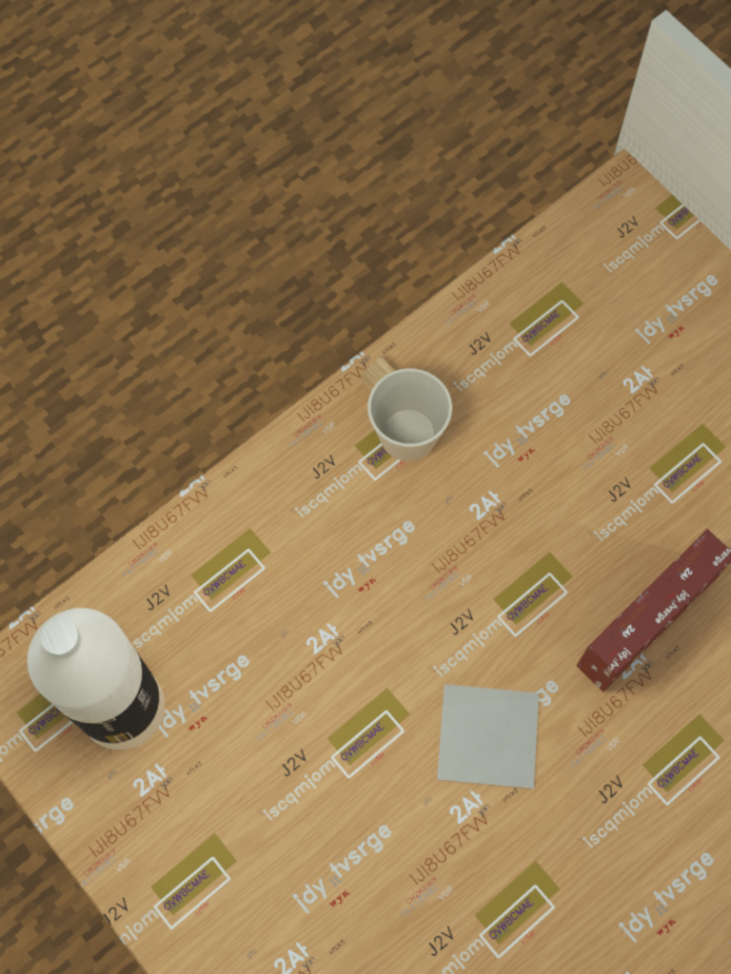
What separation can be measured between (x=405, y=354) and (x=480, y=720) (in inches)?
16.30

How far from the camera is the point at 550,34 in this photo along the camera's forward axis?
2.858m

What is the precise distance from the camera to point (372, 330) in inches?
104.43

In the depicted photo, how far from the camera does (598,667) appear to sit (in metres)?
1.442

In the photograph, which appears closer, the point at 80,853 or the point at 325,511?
the point at 80,853

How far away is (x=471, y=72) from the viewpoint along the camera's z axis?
2.831 meters

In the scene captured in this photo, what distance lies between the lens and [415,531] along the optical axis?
1.553m

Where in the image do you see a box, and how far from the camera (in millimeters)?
[655,610], 1427 millimeters

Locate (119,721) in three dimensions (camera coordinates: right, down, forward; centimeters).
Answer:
(-22.8, 21.8, 135.7)

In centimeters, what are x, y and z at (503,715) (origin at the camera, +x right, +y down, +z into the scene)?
(14.1, 23.2, 148.4)

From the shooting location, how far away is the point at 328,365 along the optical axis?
263.0 cm

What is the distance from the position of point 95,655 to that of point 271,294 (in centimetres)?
152.6

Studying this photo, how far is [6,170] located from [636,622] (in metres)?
1.798

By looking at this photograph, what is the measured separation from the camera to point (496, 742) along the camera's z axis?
1.476 meters

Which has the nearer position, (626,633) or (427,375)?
(626,633)

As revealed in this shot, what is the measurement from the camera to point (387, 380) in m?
1.530

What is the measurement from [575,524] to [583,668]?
0.160 metres

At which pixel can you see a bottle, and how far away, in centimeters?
[96, 678], 124.5 centimeters
